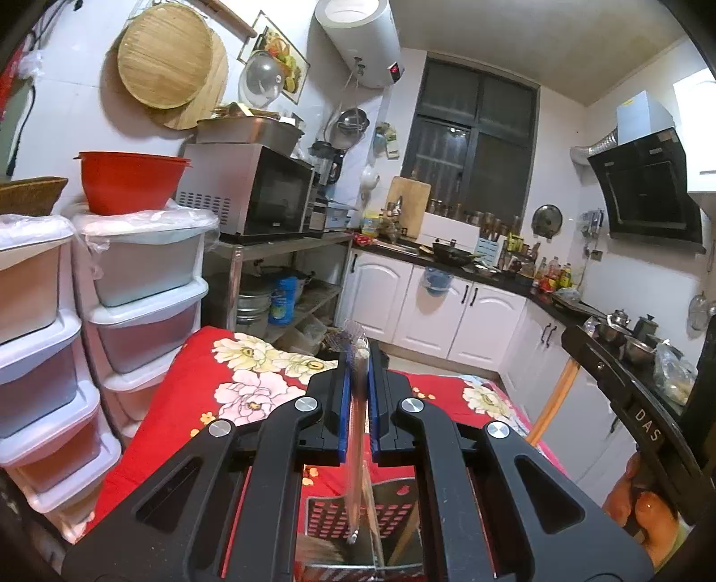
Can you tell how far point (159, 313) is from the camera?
About 461mm
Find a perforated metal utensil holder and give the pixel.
(327, 515)
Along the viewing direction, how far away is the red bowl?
About 363mm
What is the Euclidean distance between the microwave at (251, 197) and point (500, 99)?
About 2578mm
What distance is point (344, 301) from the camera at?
About 1908mm
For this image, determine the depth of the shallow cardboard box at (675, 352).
I don't see the shallow cardboard box anywhere in the frame.
